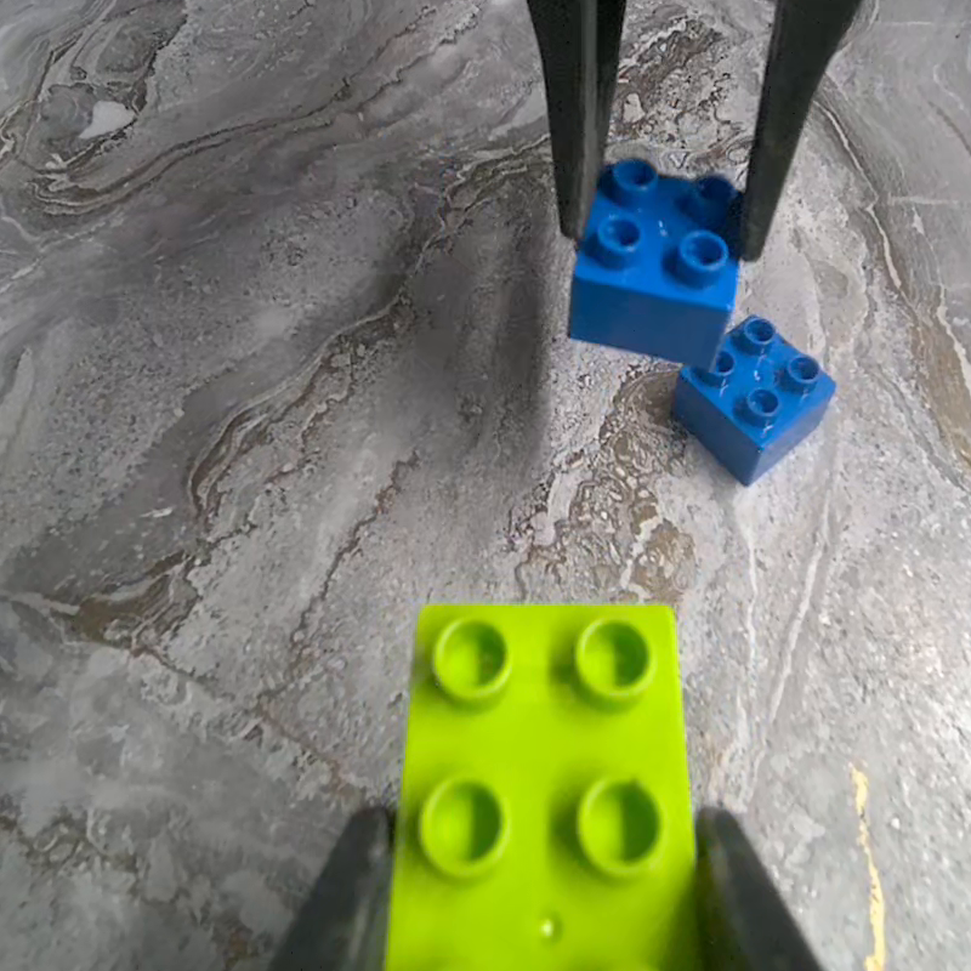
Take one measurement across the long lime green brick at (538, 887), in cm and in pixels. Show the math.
Real size ≈ 3.0 cm
Edge pixels: (392, 887), (692, 887)
Apparent size = 692 - 392 = 300 px
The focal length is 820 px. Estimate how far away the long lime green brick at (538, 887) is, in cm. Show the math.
Distance = focal length · real size / apparent size = 820 · 3.0 / 300 = 8.2 cm
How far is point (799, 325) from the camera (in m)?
0.264
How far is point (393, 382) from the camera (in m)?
0.250
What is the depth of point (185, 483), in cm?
23.0
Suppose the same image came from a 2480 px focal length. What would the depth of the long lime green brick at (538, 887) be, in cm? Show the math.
Distance = focal length · real size / apparent size = 2480 · 3.0 / 300 = 24.8 cm
